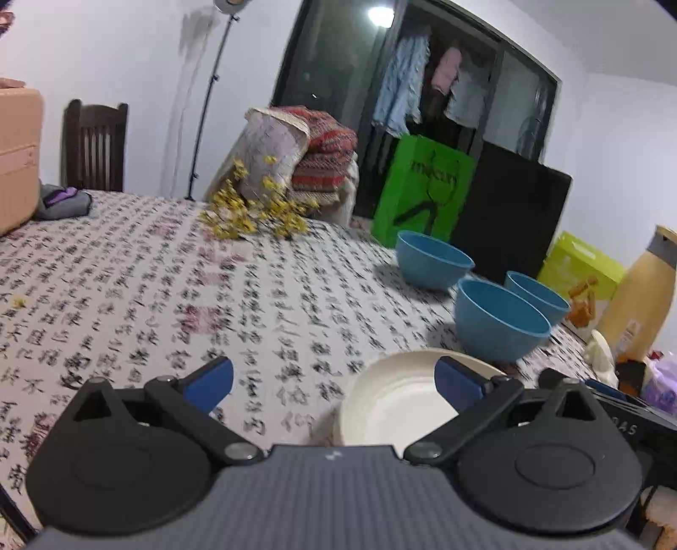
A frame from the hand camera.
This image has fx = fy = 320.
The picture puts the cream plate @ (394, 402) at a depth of 25.7 cm.
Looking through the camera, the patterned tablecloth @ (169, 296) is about 33.4 cm away.
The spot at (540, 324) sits 39.3 cm from the camera.
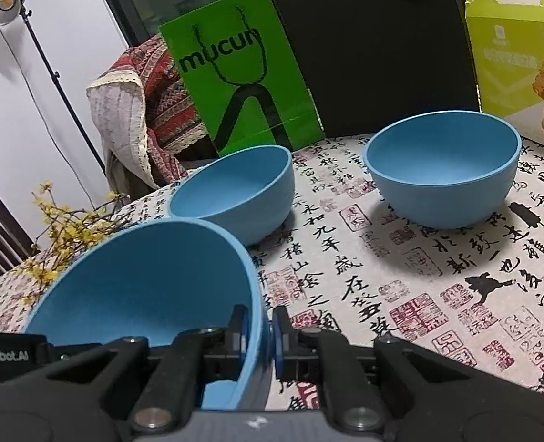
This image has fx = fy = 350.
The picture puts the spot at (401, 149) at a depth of 36.2 cm.
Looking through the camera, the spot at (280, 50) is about 50.6 cm away.
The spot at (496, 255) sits 25.8 cm from the camera.
